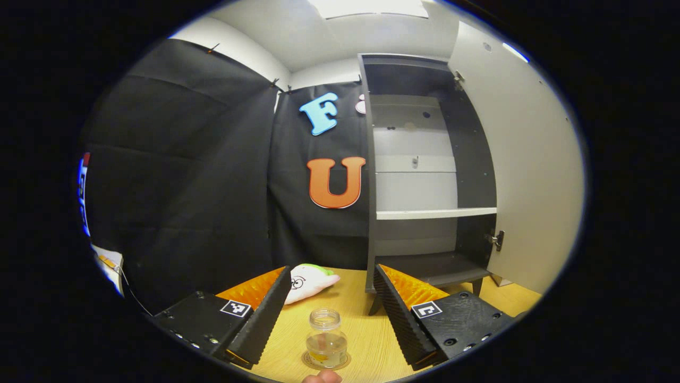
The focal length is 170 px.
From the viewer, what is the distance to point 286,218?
898 millimetres

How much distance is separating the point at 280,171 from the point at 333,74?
1435 millimetres

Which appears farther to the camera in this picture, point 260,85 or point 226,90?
point 260,85

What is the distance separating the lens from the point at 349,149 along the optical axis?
0.873m

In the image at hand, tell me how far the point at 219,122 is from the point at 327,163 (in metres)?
0.640

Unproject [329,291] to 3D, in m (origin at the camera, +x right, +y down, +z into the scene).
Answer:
(-0.036, 0.407, 0.528)

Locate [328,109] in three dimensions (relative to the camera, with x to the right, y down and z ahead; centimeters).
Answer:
(-6.5, -59.8, 94.7)

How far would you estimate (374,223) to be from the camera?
0.343m

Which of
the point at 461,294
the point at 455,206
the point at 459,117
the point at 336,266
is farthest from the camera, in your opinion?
the point at 336,266

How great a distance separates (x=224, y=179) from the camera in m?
0.691

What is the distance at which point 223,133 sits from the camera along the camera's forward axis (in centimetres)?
66.6

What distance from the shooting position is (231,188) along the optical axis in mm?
725

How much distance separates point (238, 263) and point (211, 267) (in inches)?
6.20

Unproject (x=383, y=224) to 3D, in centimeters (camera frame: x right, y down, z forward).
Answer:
(16.2, 12.7, 59.5)

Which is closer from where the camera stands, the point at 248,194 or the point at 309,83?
the point at 248,194

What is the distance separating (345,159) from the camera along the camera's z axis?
33.79 inches

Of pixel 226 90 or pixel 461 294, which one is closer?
pixel 461 294

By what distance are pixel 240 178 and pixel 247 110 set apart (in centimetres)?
45.4

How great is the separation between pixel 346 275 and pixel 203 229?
0.702m

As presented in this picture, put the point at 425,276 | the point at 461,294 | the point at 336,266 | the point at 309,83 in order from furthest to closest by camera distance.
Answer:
the point at 309,83, the point at 336,266, the point at 425,276, the point at 461,294

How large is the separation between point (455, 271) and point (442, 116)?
696 mm

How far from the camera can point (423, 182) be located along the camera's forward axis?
582mm

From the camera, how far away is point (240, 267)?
0.711m
